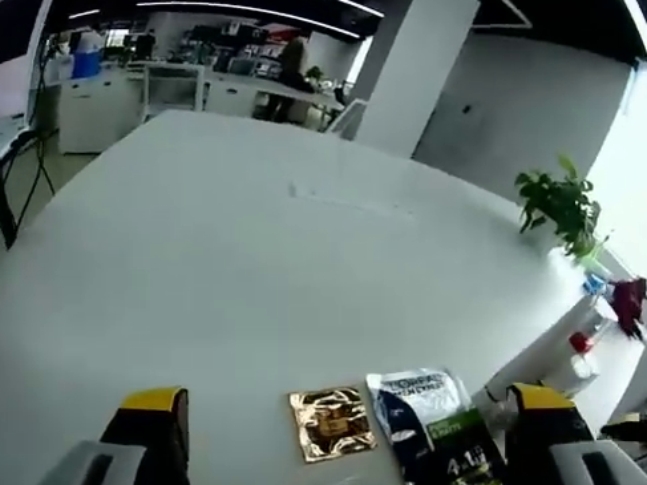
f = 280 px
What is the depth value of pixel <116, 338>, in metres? 0.193 m.
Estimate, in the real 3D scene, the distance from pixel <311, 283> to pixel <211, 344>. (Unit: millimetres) 143 mm.
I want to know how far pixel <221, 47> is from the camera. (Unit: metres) 3.935 m.
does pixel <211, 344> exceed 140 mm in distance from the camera Yes.
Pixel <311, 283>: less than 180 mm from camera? No.
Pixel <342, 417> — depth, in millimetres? 202 mm.
